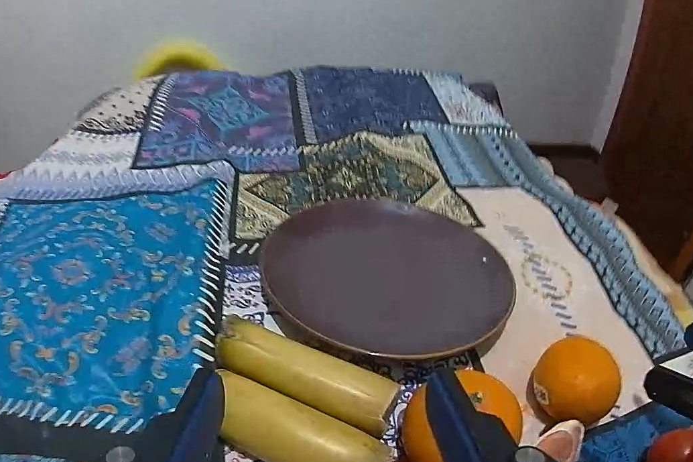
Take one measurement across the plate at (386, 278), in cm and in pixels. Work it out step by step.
Physical span ≈ 19.1 cm
Edge pixels: (261, 249), (512, 308)
Apparent span = sqrt((512 - 261)^2 + (308 - 249)^2) = 258 px
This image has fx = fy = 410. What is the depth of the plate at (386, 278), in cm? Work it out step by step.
Distance = focal length * physical span / apparent span = 410 * 19.1 / 258 = 30.4 cm
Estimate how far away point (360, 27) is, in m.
1.238
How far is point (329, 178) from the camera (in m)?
0.439
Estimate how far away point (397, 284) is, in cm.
31.5
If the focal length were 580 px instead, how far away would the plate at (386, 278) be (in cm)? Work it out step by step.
Distance = focal length * physical span / apparent span = 580 * 19.1 / 258 = 42.9 cm
